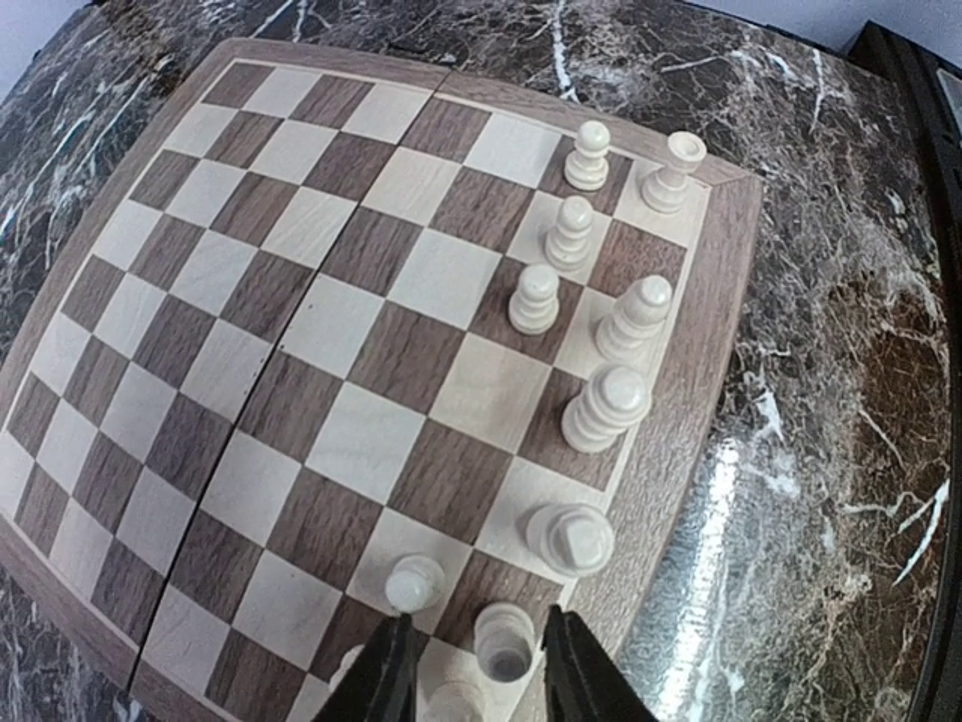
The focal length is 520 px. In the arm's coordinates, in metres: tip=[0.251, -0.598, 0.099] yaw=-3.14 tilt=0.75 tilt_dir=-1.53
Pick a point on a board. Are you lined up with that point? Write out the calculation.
Board: pixel (376, 301)
Where the gripper would land if it went straight down: (486, 604)
Offset right in the image: about -0.035 m
Offset up in the image: about 0.097 m
Image right, in the arm's axes = (cos(yaw), sin(yaw)) = (cos(-3.14), sin(-3.14)) = (-1.000, -0.002)
Image up, in the arm's axes = (-sin(yaw), cos(yaw)) = (0.002, -1.000)
Move = offset right * image right + offset up * image up = -0.035 * (-1.000, -0.002) + 0.097 * (0.002, -1.000) = (0.035, -0.097) m
New position = tip + move = (0.251, -0.598) + (0.035, -0.097) = (0.286, -0.695) m
Distance to move = sqrt(0.035^2 + (-0.097)^2) = 0.103 m
Lined up (within 0.02 m)? 0.103 >= 0.02, so no
